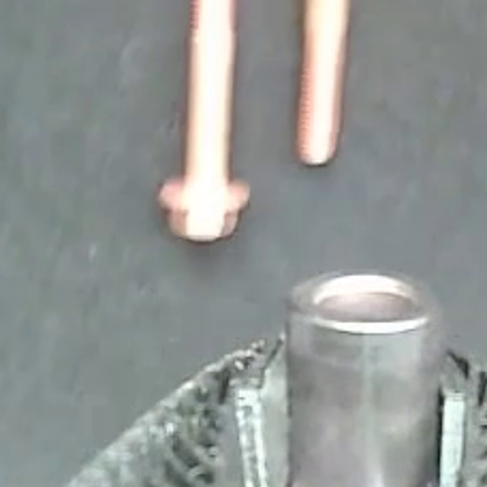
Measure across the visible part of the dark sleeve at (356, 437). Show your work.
Actual size ≈ 1.9 cm
Edge pixels: (289, 437), (438, 437)
Size in pixels = 438 − 289 = 149 px
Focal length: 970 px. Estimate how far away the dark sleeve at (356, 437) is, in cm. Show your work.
Distance = focal length × actual size / size in pixels = 970 × 1.9 / 149 = 12.4 cm
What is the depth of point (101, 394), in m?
0.26
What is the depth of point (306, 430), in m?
0.12
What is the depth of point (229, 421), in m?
0.11
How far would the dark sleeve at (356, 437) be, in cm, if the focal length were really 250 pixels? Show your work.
Distance = focal length × actual size / size in pixels = 250 × 1.9 / 149 = 3.2 cm
